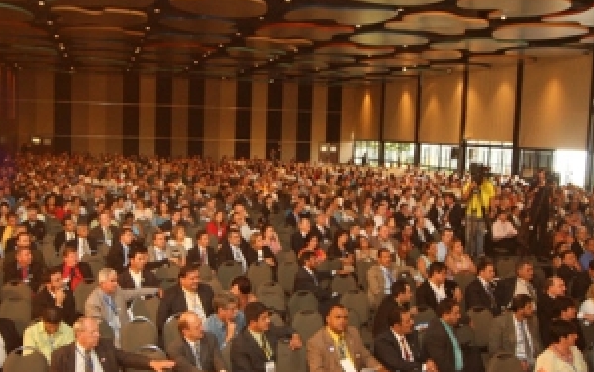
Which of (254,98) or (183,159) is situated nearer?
(183,159)

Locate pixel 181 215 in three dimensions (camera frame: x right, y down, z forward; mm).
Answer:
(-2158, 560, 13231)

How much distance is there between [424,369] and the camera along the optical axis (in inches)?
250

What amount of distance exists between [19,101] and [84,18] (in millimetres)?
24004

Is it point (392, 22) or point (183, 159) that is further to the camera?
point (183, 159)

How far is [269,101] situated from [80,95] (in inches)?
463

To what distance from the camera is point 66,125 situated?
1669 inches

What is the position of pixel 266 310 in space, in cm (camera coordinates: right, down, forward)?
(-27, 110, 624)

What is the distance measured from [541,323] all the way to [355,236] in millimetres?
4464

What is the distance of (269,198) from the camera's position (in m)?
17.4

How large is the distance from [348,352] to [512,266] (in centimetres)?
566

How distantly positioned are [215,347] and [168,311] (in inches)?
56.6

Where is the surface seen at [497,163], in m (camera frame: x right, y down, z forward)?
(8.46, -0.96, 30.34)

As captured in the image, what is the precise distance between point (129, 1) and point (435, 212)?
8806mm

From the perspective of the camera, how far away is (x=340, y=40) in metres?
23.8

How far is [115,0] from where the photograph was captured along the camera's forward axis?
1713 centimetres

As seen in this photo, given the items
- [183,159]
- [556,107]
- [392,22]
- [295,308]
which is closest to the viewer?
[295,308]

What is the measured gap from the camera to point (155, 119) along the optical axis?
4393 cm

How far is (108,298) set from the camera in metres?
7.27

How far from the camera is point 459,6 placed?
16082mm

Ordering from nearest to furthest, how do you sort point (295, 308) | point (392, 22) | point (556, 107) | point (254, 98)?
point (295, 308) → point (392, 22) → point (556, 107) → point (254, 98)

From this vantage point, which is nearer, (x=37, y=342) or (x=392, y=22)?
(x=37, y=342)

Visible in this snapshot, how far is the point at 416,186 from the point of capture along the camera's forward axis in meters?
22.2
